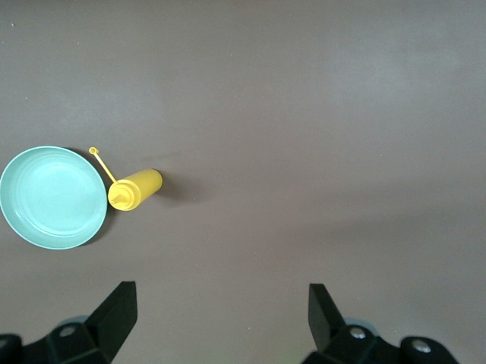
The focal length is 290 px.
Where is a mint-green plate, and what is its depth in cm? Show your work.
Position in the image: (53, 192)
Edges: (53, 146), (53, 249)
Apparent size = 249 - 146 = 103 px
Real size: about 19.7 cm
Depth = focal length * real size / apparent size = 290 * 19.7 / 103 = 55.5 cm
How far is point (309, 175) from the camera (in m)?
0.575
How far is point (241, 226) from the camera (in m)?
0.588
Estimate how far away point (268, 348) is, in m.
0.635
